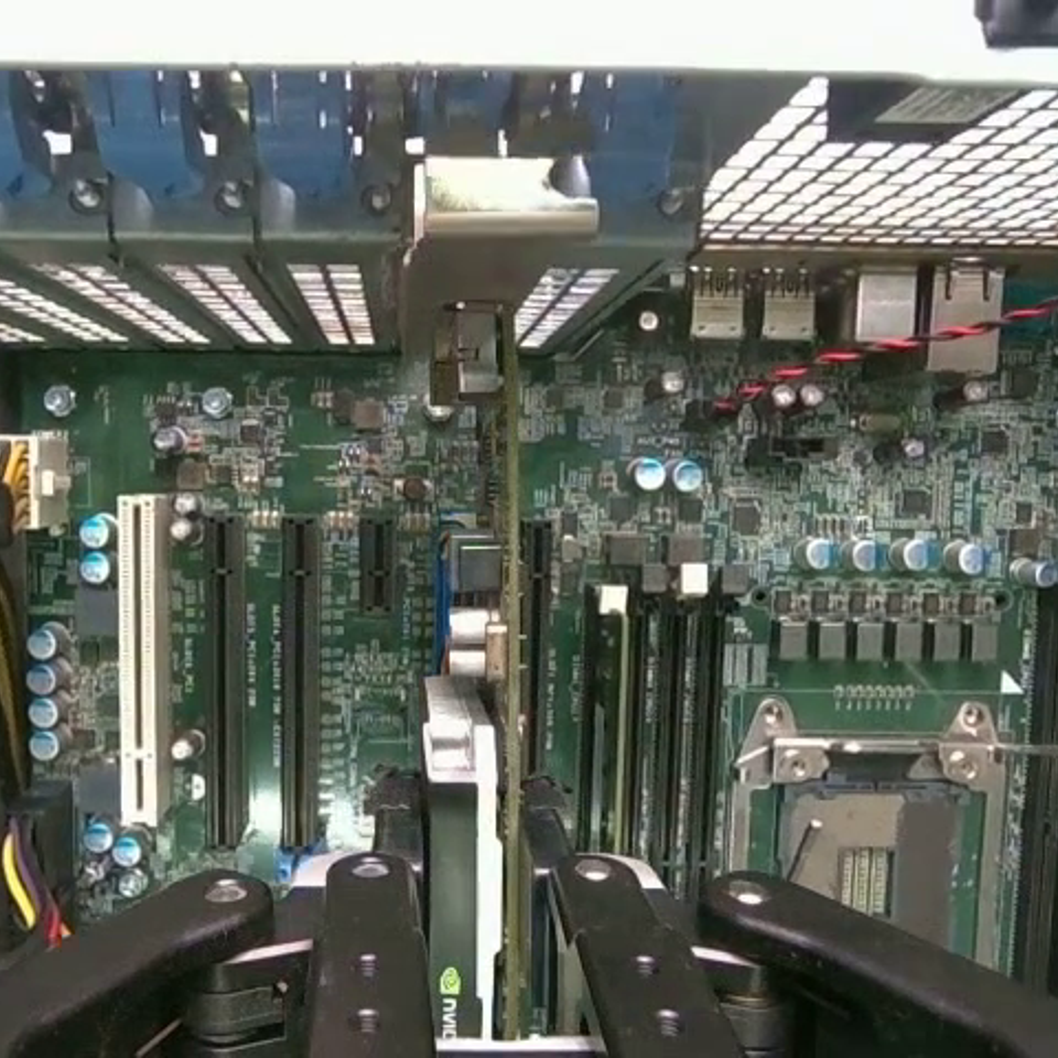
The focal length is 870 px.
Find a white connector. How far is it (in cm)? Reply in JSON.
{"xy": [142, 516], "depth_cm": 21.9}
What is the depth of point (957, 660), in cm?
22.9
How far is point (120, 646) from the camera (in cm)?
22.3
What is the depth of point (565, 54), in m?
0.079
